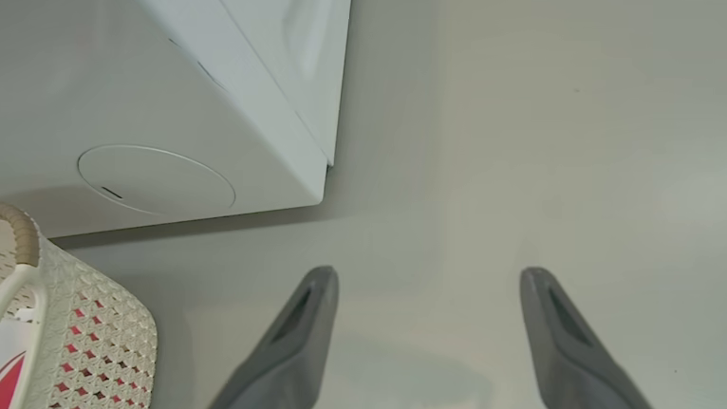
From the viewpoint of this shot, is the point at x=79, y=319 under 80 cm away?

Yes

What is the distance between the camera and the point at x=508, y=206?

39.1 cm

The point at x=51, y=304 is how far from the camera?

31.4 cm

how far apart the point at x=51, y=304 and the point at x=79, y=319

2.7 cm

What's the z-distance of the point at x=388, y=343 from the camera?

35.5 cm

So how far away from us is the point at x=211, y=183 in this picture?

39.4 cm

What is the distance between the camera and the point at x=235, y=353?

39.7 cm

